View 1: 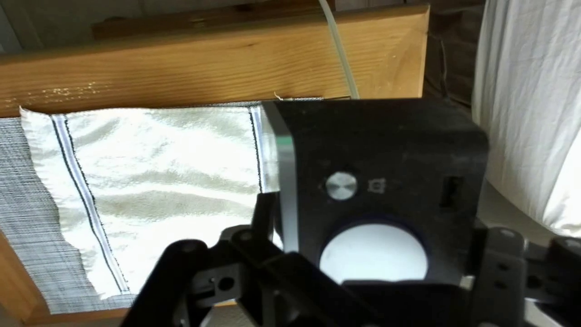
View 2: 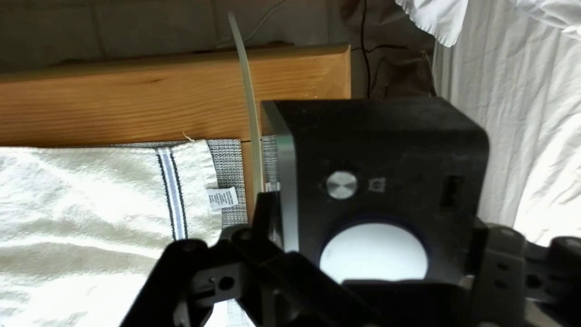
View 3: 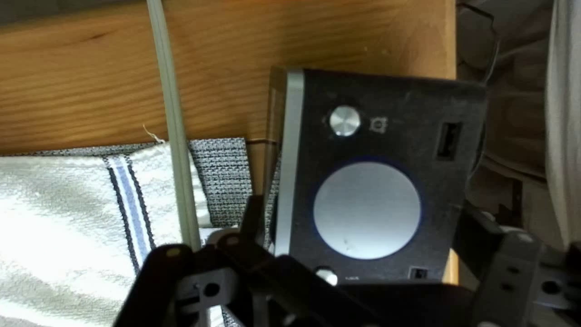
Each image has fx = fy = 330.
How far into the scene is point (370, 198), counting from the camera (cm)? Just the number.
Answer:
12.5
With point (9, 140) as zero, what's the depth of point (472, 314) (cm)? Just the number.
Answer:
-13.1
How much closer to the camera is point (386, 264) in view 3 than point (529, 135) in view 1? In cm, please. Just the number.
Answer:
40.1
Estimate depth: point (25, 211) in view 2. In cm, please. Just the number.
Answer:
35.3
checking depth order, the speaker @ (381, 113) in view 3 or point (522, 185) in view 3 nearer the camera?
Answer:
speaker @ (381, 113) in view 3
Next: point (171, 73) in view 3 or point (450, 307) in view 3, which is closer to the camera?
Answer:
point (450, 307) in view 3
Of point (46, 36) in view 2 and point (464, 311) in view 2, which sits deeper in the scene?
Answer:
point (46, 36) in view 2
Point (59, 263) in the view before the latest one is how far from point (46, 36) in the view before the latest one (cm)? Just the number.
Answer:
80.2
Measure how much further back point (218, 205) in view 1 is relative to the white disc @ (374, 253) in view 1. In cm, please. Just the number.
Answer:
32.6
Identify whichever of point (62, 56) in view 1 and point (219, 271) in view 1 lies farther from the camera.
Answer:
point (62, 56) in view 1
